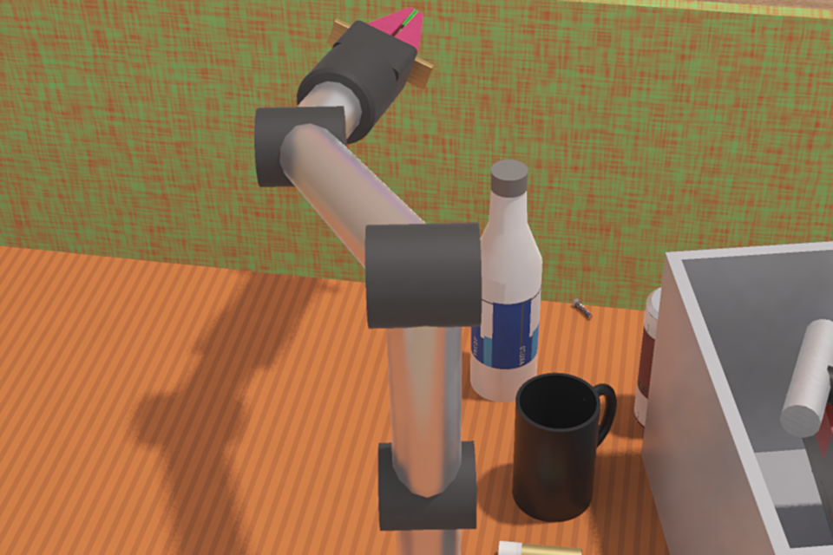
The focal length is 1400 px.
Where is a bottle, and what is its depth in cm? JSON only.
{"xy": [507, 290], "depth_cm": 116.6}
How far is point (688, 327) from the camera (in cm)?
100.1
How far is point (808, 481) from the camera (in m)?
1.163
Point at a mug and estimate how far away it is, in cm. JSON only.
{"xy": [558, 454], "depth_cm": 108.8}
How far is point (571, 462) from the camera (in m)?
1.095
